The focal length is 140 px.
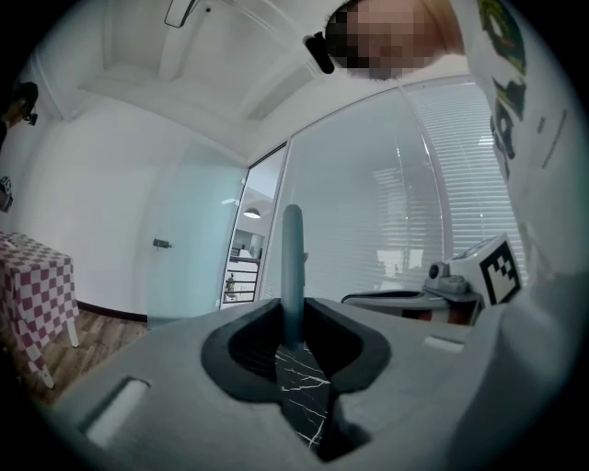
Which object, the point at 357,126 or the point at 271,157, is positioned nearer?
the point at 357,126

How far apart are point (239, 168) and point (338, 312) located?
85.55 inches

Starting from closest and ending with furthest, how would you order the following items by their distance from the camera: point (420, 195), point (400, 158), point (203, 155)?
point (420, 195), point (400, 158), point (203, 155)

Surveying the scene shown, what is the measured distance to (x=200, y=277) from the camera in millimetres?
1464

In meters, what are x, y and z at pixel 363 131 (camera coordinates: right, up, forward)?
(0.451, 0.680, 0.739)

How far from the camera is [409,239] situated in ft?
1.604

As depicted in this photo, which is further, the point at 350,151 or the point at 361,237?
the point at 350,151

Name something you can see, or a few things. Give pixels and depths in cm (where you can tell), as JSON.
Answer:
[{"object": "red-and-white checked cloth", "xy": [32, 286]}, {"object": "slim teal utility knife", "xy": [292, 262], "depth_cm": 10.7}]

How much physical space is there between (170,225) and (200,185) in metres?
0.585

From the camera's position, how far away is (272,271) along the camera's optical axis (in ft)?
3.294

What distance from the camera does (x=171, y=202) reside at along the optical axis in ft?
3.967

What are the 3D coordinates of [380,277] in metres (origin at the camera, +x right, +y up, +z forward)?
(0.375, -0.192, 0.536)

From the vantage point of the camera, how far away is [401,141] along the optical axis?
1.837 ft

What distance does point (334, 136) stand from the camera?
89.7 centimetres

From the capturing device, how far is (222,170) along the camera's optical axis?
163.6cm

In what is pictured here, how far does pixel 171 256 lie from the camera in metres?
1.221

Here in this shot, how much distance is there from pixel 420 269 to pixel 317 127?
1.303 metres

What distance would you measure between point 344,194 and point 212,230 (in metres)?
1.571
